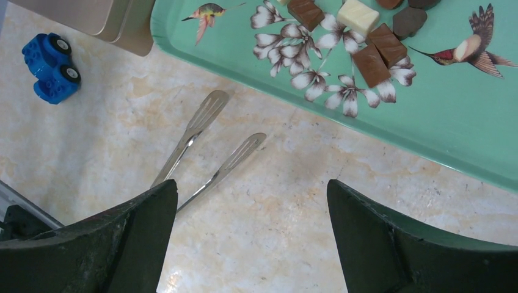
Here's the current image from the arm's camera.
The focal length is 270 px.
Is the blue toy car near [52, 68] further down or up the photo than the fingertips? In the photo, the blue toy car near [52, 68] appears further up.
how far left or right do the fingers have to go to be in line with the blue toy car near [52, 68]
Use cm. It comes to 28.7 cm to the left.
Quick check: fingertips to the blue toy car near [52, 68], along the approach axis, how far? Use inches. About 9.6 in along the axis.
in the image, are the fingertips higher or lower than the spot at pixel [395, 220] The fingertips are higher in the image.
